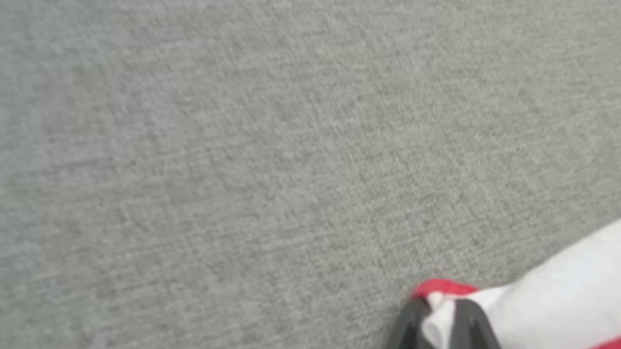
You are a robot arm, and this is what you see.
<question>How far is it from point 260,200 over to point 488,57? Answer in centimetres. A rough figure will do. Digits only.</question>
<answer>8</answer>
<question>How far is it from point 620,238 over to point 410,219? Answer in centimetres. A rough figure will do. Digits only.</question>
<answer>4</answer>
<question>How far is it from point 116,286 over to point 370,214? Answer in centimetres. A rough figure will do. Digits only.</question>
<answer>5</answer>
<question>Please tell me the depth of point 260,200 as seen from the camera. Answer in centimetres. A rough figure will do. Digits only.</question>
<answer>11</answer>
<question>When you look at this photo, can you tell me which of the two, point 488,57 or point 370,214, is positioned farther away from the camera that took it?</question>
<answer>point 488,57</answer>
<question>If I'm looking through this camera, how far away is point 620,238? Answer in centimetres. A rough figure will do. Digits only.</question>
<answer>10</answer>
